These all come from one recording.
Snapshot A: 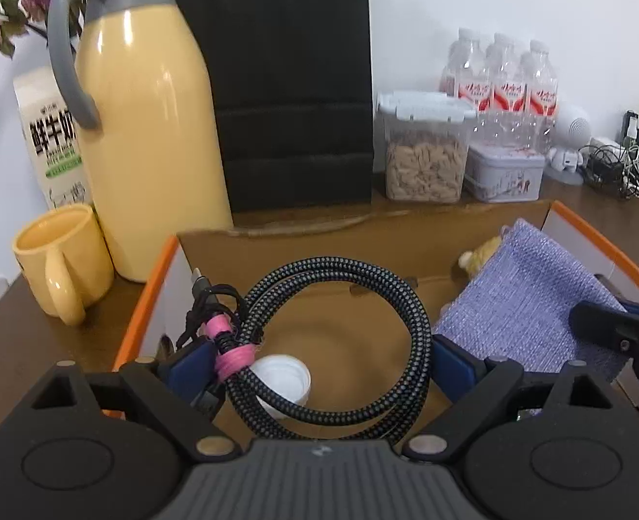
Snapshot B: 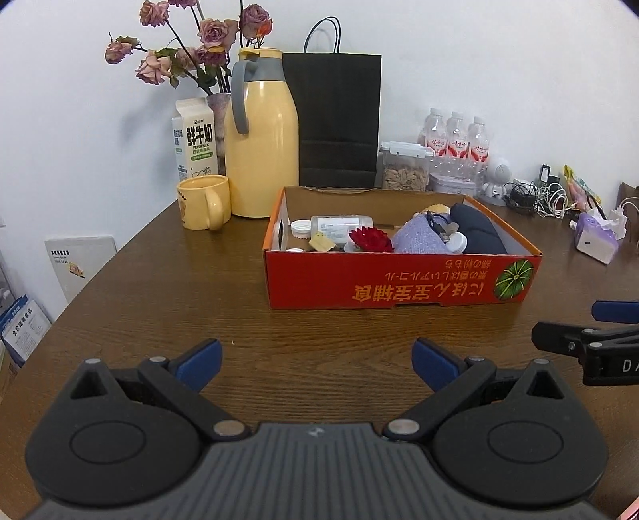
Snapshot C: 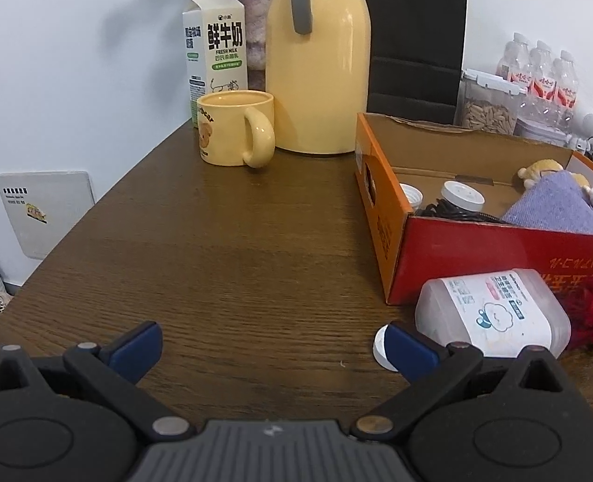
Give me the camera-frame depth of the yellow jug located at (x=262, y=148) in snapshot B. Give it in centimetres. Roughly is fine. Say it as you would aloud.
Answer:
Forty-seven centimetres
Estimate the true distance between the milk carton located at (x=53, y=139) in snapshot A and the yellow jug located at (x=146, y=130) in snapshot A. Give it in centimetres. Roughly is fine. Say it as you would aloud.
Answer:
Eighteen centimetres
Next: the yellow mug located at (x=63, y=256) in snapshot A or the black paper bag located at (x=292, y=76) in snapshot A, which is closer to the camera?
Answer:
The yellow mug
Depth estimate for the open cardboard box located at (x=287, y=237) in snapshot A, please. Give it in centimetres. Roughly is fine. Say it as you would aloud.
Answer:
Twenty-seven centimetres
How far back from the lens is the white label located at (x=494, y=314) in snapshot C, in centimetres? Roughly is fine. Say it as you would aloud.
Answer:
Sixteen centimetres
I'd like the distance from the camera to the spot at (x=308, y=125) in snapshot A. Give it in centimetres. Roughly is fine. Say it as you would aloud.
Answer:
Forty centimetres
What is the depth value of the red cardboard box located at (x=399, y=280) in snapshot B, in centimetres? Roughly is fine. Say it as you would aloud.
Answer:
Twenty-nine centimetres
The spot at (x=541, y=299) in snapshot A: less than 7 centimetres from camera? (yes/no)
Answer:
No
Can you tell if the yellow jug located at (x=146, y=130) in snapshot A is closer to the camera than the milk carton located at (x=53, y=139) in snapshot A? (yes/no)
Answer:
Yes
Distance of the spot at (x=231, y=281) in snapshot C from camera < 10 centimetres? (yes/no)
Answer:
No
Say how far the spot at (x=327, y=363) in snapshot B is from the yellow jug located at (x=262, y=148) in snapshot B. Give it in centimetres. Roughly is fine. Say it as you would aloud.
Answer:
Thirty-eight centimetres
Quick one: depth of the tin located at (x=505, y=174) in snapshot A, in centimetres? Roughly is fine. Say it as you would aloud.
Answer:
Forty-two centimetres
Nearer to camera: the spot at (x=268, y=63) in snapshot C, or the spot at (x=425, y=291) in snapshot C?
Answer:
The spot at (x=425, y=291) in snapshot C
